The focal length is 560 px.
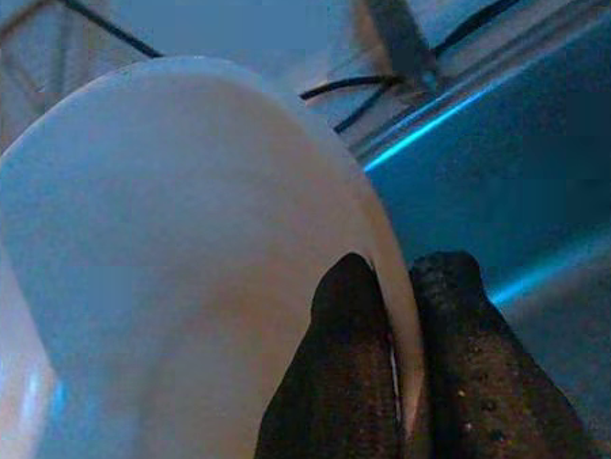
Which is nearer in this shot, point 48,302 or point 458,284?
point 458,284

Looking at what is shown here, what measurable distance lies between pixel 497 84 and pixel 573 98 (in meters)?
0.05

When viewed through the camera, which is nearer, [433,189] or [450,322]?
[450,322]

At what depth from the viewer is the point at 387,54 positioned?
1.216 ft

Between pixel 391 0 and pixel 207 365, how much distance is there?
296mm

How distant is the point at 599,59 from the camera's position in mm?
352

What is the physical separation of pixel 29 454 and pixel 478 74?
34.8 cm

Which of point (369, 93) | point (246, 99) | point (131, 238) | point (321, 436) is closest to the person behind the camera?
point (321, 436)

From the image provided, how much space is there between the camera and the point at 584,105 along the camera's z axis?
0.36 m

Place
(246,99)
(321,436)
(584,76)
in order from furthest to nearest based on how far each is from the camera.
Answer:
(584,76) > (246,99) > (321,436)

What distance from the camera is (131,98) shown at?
120 mm

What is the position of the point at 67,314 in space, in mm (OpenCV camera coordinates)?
(-68, 25, 161)

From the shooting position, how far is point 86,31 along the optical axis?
0.40 metres

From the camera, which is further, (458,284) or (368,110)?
(368,110)

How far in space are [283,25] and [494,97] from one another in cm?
16.6

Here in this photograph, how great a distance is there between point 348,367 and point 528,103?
0.35m

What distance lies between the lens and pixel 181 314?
155 mm

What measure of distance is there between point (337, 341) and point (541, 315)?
385 mm

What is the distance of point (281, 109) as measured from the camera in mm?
93

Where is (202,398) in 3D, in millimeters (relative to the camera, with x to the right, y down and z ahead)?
(-27, 45, 147)

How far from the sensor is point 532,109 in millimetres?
368

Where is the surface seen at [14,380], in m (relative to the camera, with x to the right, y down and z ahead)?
(-0.082, 0.043, 0.159)

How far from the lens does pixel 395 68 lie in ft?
1.23
